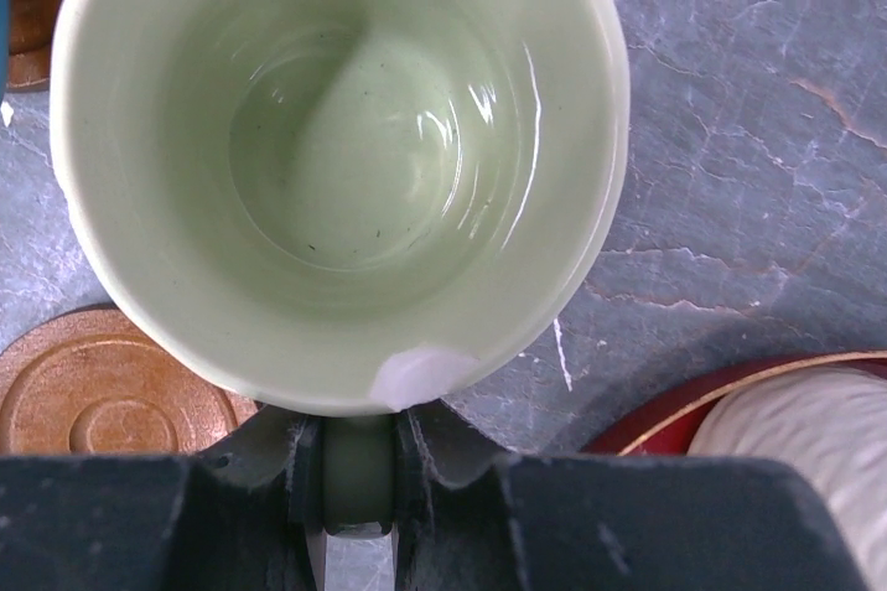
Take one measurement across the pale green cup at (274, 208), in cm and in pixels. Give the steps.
Real size: about 8.9 cm
Edges: (69, 208), (615, 208)
Apparent size = 615 - 69 = 546 px
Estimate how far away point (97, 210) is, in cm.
8.5
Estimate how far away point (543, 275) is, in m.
0.097
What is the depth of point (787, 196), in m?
0.217
